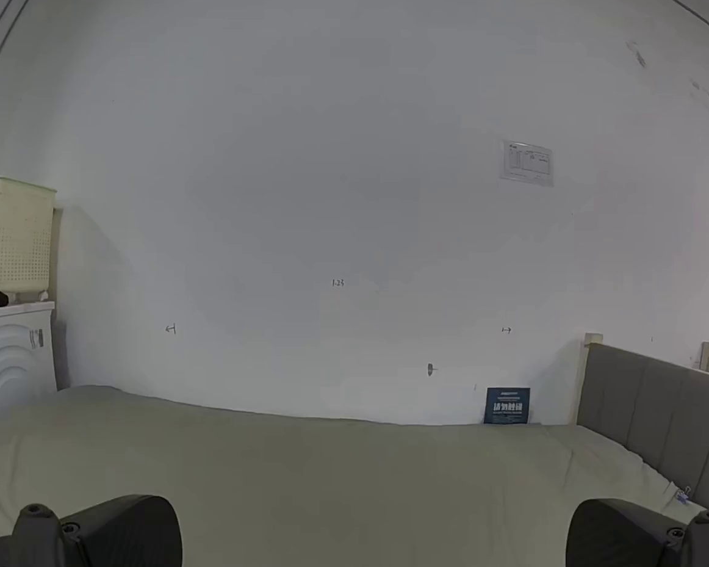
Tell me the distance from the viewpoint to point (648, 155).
1.136 metres.

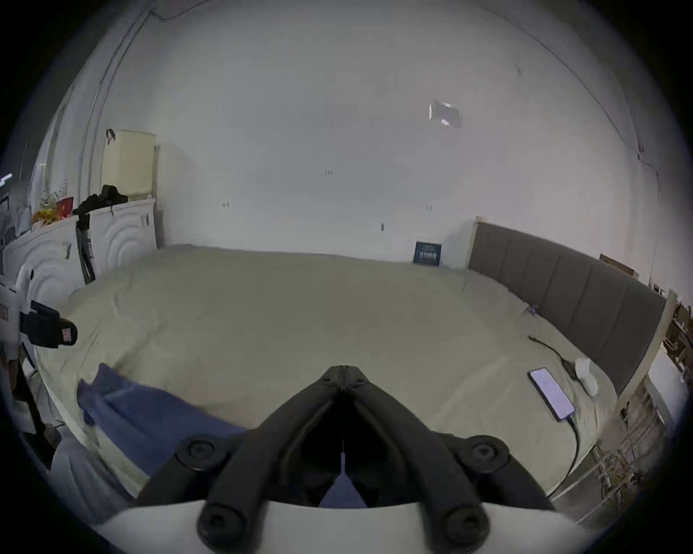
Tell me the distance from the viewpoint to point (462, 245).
1.179 metres.

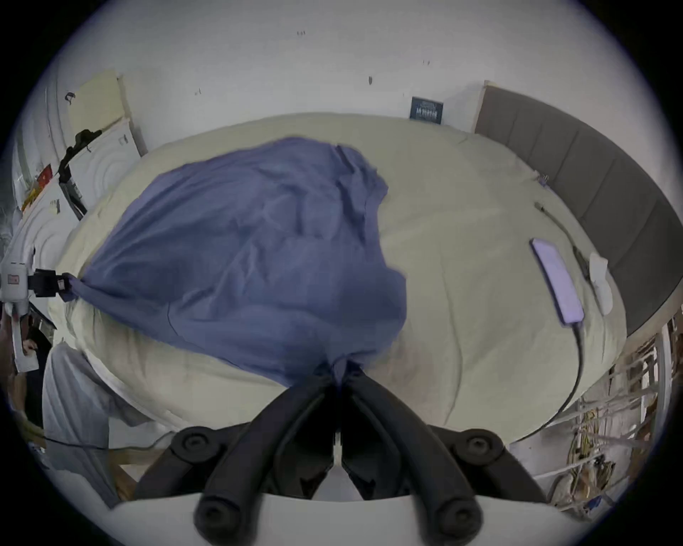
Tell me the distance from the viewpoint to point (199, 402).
0.134 metres.

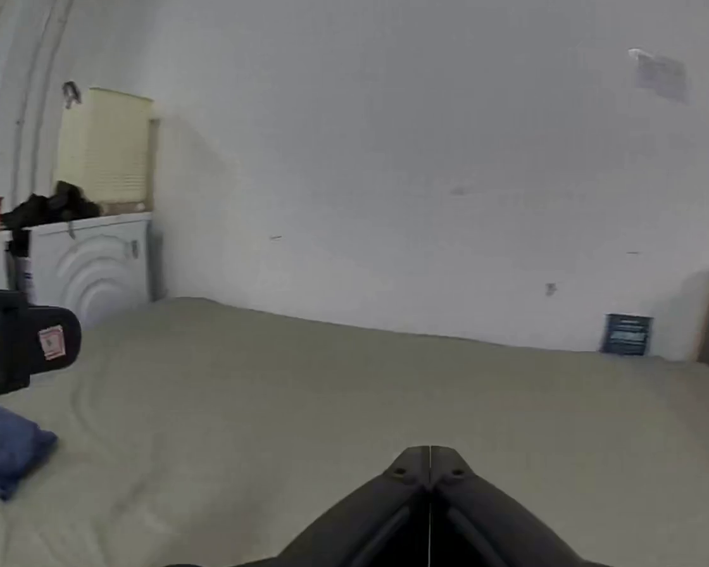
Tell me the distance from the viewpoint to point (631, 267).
0.920 metres.

